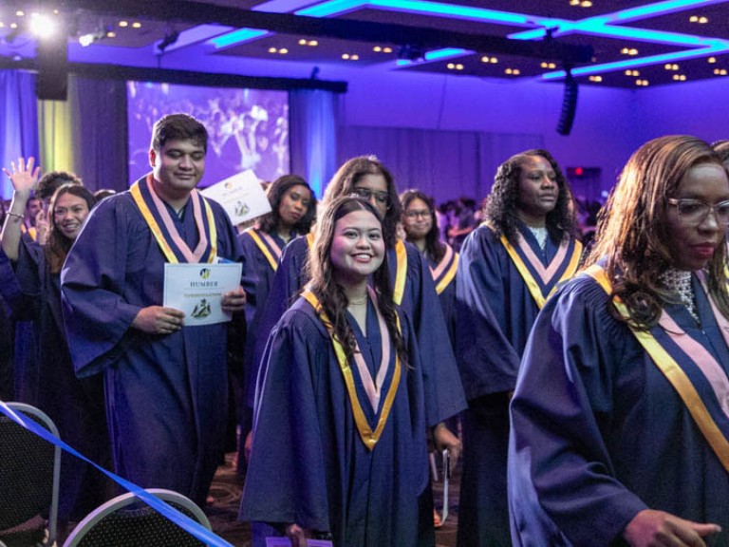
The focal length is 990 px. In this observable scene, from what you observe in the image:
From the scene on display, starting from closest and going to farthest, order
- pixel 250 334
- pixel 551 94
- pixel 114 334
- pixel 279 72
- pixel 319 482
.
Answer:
pixel 319 482 < pixel 114 334 < pixel 250 334 < pixel 279 72 < pixel 551 94

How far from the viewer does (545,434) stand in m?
2.10

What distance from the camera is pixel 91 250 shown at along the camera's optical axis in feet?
13.6

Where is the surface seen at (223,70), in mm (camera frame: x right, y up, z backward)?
(-2454, 3528, -17312)

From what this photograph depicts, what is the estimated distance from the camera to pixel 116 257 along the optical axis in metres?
4.16

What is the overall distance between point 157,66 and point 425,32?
18.3ft

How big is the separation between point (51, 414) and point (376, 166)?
7.28 feet

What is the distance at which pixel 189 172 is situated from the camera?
13.8 ft

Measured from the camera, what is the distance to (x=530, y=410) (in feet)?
7.00

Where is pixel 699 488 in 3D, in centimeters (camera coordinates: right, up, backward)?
(70, -45, -207)

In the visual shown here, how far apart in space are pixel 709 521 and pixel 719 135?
61.3 ft

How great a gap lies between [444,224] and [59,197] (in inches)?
427

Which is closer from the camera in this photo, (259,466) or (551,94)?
(259,466)

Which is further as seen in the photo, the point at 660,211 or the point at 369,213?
the point at 369,213

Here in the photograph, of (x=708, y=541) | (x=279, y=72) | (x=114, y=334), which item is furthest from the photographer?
(x=279, y=72)

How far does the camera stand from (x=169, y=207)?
4.28m

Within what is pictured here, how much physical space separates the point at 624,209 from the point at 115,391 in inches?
105

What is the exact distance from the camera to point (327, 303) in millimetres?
3338

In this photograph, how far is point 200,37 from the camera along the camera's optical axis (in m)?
15.7

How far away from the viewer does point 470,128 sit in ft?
66.7

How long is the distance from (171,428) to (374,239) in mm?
1374

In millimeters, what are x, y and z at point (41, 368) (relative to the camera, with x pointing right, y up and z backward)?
(-1696, -501, -5219)
